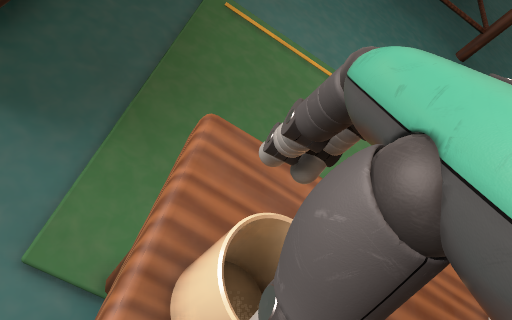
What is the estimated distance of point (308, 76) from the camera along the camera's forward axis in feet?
4.739

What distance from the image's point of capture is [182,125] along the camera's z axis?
41.54 inches

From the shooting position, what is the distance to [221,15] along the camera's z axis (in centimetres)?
136.9

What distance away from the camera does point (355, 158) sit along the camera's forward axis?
0.341 feet

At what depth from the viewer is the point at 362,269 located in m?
0.097

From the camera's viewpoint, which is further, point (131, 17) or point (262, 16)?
point (262, 16)

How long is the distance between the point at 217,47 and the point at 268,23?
34.0 centimetres

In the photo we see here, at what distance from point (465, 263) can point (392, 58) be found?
0.072 meters

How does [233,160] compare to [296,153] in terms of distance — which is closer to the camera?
[296,153]

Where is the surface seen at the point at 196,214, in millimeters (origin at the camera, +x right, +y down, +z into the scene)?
(-53, 49, 360)

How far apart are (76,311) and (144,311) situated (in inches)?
21.29

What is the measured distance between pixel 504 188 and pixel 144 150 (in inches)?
37.09

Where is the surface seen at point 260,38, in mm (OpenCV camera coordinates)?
(16, -426, 1415)

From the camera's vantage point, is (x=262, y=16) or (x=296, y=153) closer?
(x=296, y=153)

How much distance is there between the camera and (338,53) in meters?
1.670

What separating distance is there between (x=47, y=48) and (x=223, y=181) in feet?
2.711

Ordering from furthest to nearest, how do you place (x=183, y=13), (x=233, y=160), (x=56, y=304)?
(x=183, y=13) > (x=56, y=304) > (x=233, y=160)

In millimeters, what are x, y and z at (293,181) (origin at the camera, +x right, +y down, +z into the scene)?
(41, 23, 438)

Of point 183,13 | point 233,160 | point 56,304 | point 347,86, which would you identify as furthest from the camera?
point 183,13

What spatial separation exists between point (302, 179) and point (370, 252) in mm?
164

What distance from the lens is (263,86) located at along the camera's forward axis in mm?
1294

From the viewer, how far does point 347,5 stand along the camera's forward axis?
1.931 metres

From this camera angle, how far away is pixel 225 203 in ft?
1.249
